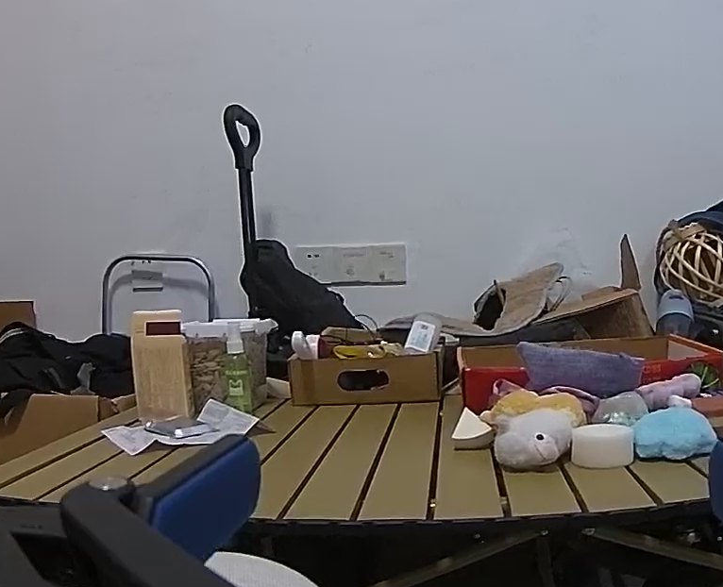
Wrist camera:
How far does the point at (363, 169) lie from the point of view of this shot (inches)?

About 63.4 in

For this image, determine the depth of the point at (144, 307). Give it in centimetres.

About 168.4 cm

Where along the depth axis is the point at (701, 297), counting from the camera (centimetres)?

About 136.3 cm

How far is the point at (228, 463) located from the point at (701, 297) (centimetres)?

About 143.6 cm

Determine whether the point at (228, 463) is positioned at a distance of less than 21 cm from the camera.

Yes

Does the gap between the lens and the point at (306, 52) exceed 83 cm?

Yes

